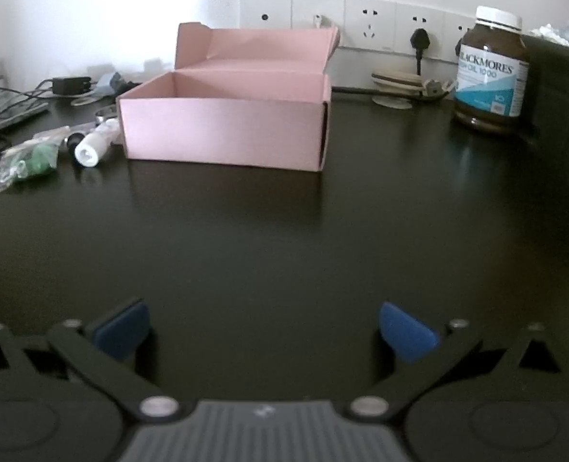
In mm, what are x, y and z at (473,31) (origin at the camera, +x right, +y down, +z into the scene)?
(252, -256, 365)

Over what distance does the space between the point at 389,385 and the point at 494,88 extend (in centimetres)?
43.1

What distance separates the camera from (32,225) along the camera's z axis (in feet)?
0.673

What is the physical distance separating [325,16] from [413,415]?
1.903 feet

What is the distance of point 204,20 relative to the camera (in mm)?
512

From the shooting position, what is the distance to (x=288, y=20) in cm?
50.2

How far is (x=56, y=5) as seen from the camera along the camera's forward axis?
0.481 meters

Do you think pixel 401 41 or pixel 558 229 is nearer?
pixel 558 229

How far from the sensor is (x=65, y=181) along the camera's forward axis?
0.257 meters

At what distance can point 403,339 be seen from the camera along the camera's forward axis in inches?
4.51

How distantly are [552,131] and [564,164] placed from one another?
0.169ft

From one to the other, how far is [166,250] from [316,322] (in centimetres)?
9.4

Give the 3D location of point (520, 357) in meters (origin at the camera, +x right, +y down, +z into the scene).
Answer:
(0.056, 0.030, 0.066)

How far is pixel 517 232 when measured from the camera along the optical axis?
0.220 meters

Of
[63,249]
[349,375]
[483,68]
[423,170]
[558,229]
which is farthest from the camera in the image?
[483,68]

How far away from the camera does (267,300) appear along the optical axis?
0.166 meters

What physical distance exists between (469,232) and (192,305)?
17.9 cm

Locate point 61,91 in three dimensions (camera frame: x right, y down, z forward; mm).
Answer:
(-377, -237, 486)

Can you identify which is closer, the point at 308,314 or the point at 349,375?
the point at 349,375

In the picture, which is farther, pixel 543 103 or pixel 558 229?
pixel 543 103

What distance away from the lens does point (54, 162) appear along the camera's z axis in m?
0.264

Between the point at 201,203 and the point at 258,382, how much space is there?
138mm

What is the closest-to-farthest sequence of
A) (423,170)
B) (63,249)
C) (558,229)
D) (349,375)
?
1. (349,375)
2. (63,249)
3. (558,229)
4. (423,170)
